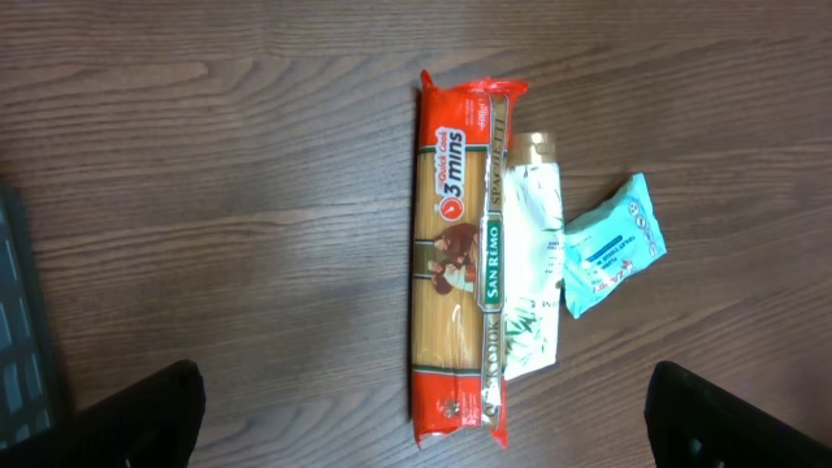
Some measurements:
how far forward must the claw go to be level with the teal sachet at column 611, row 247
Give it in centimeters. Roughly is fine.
27 cm.

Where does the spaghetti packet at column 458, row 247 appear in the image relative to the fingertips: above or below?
Above.

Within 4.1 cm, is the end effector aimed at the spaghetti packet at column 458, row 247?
No.

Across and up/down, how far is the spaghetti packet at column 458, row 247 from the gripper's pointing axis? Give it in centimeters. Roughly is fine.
Right 3 cm / down 9 cm.

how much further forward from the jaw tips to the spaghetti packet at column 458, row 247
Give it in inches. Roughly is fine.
9 in.

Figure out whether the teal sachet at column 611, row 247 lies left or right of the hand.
Right.

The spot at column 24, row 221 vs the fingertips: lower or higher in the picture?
Higher.

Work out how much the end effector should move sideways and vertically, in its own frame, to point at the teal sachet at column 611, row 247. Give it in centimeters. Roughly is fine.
Right 18 cm / down 11 cm.

